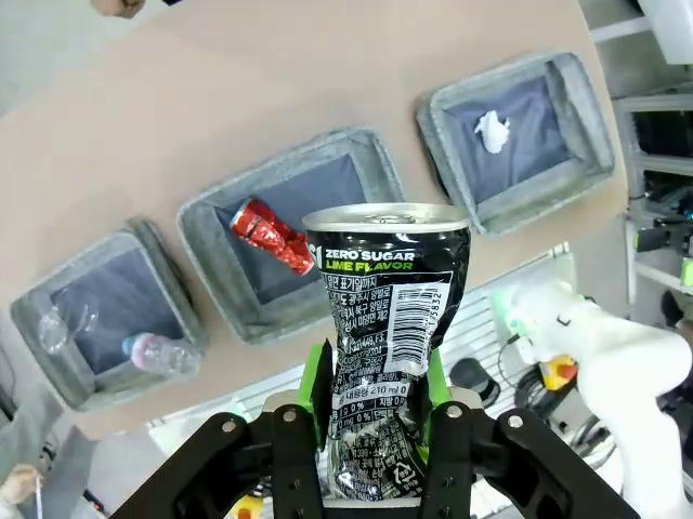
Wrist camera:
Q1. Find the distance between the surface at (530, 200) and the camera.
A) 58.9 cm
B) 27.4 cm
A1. A) 58.9 cm

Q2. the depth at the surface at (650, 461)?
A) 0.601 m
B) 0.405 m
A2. B) 0.405 m

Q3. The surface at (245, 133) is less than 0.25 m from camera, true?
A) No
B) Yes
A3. A) No

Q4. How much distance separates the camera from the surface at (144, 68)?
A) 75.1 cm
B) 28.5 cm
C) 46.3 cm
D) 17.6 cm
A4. C) 46.3 cm

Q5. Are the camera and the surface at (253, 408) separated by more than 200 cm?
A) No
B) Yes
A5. A) No

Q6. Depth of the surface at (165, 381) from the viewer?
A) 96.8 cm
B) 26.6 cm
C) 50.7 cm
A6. C) 50.7 cm

